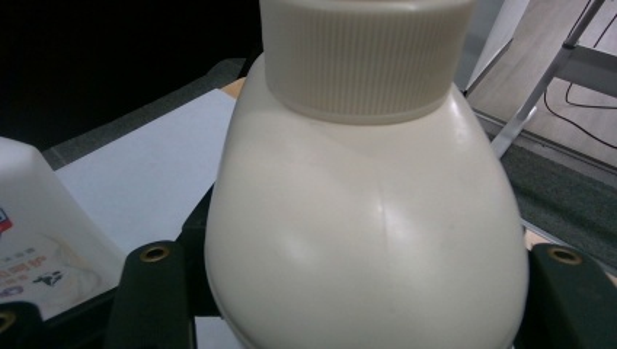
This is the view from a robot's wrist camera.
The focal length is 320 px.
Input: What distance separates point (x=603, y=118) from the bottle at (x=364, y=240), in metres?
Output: 2.074 m.
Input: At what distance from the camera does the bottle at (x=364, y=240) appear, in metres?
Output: 0.058 m.
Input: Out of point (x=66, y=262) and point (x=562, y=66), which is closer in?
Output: Point (x=66, y=262).
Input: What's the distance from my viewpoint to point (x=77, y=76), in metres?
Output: 1.247 m.
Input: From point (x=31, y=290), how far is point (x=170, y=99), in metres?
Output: 1.487 m.
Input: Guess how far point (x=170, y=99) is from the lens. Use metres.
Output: 1.573 m.
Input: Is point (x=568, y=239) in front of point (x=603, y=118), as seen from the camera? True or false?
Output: True.
